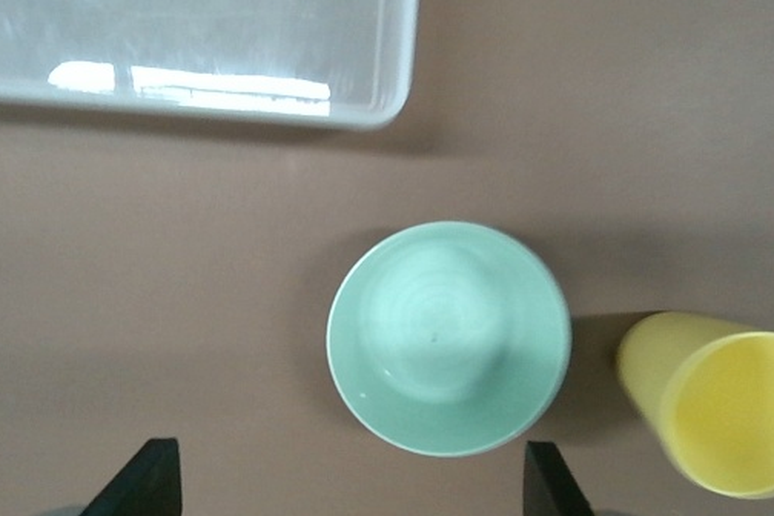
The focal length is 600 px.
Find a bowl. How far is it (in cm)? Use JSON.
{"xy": [450, 329], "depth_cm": 33.5}
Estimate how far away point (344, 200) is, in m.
0.326
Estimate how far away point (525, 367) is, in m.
0.319
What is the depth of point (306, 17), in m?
0.314
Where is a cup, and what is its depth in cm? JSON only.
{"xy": [744, 403], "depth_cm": 30.3}
